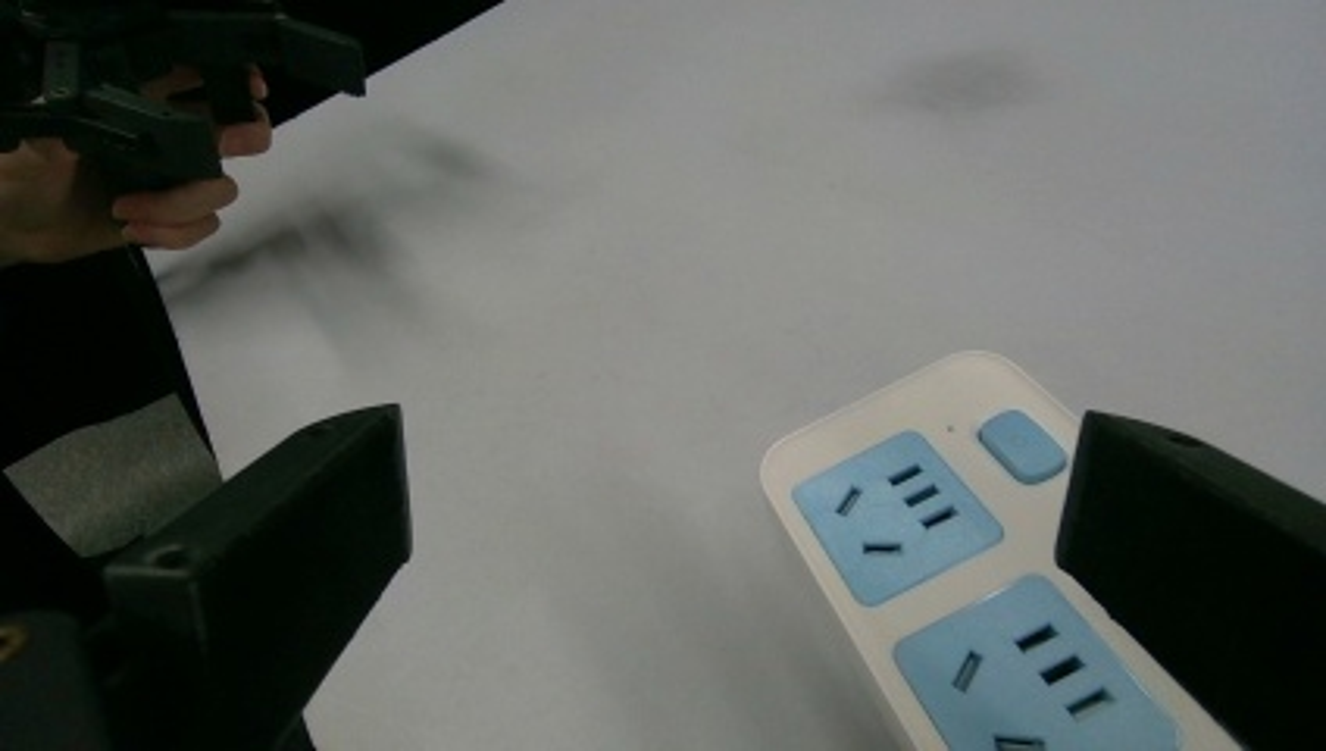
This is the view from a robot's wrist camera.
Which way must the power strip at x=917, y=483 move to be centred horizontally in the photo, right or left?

left

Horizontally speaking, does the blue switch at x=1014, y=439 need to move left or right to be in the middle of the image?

left

